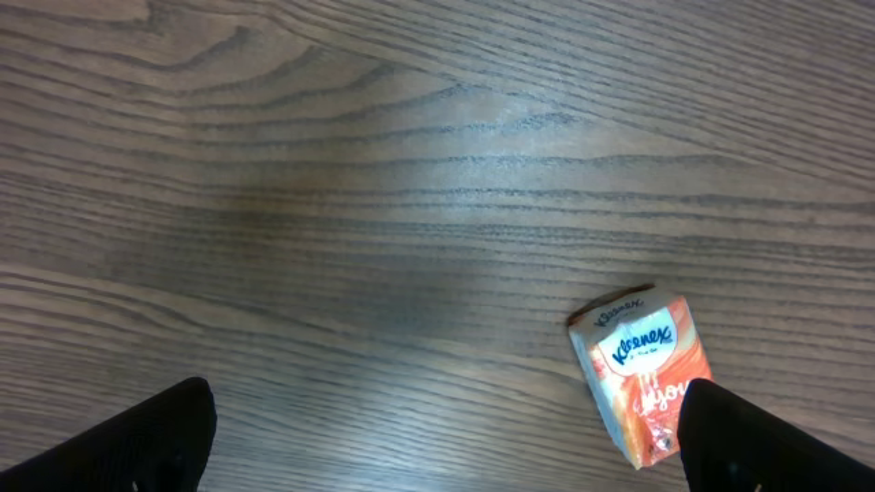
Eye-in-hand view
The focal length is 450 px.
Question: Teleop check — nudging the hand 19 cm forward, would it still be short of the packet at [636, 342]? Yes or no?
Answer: No

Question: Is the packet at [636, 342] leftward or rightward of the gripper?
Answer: Right

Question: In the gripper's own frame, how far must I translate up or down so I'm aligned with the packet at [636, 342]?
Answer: 5.7 cm down

